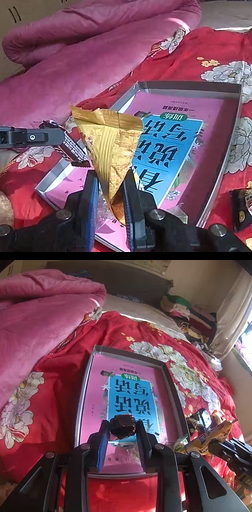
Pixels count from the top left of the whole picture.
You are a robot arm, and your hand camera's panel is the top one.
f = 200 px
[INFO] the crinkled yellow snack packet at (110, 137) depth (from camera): 10.4 cm
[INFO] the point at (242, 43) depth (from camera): 50.4 cm
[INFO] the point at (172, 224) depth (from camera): 7.4 cm
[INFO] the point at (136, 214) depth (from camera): 8.2 cm
